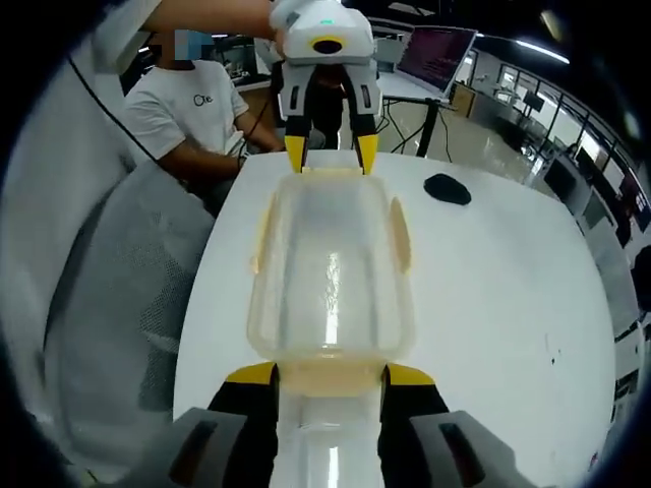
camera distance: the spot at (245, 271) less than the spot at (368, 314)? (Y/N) N.
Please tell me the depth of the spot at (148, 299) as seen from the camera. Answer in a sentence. The distance between the lens and the spot at (148, 299) is 8.6 in.
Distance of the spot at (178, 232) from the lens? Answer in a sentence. The range from the camera to the spot at (178, 232) is 10.9 in.
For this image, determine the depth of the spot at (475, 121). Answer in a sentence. The distance from the camera to the spot at (475, 121) is 114.5 in.
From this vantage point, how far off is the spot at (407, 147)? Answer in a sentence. The depth at the spot at (407, 147) is 76.2 in.
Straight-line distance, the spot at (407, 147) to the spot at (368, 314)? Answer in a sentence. Measured point to point, the spot at (407, 147) and the spot at (368, 314) are 90.3 in apart.
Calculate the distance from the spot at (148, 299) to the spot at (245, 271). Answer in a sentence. Going straight from the spot at (148, 299) to the spot at (245, 271) covers 6.2 in.
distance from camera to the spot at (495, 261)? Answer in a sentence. Relative to the camera, the spot at (495, 261) sits at a depth of 11.2 in.
